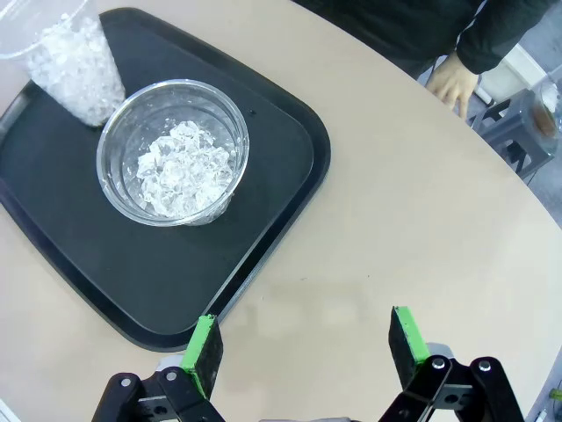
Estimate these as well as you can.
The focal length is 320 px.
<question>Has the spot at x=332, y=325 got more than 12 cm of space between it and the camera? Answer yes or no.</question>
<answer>yes</answer>
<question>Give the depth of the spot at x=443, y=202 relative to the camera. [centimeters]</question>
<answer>around 27.7 cm</answer>
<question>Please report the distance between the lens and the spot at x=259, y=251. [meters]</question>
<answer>around 0.266 m</answer>
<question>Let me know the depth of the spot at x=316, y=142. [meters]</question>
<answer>around 0.283 m</answer>
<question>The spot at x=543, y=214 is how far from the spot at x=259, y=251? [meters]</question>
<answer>around 0.324 m</answer>
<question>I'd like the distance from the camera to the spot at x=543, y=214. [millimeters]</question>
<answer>around 275 mm</answer>
